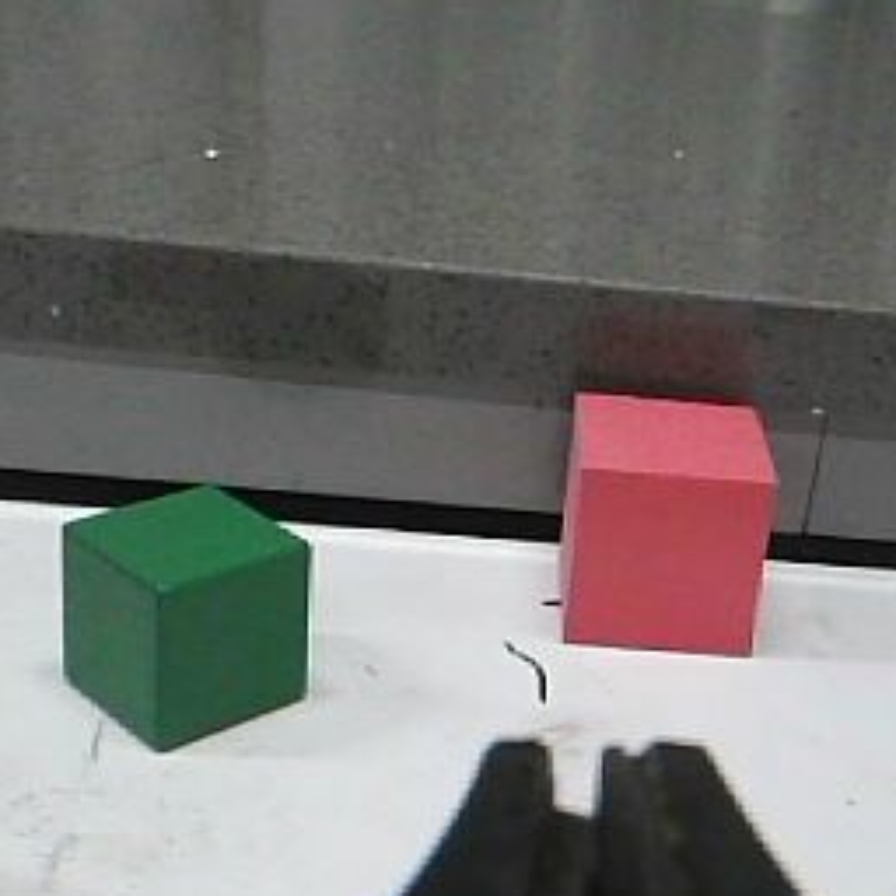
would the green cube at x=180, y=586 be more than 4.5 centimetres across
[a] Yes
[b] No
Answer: a
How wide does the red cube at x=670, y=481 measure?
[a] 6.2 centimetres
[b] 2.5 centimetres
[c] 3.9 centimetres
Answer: a
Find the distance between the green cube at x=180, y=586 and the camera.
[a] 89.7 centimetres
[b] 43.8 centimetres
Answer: b
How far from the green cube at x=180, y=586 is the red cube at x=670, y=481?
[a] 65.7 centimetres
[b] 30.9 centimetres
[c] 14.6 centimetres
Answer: c
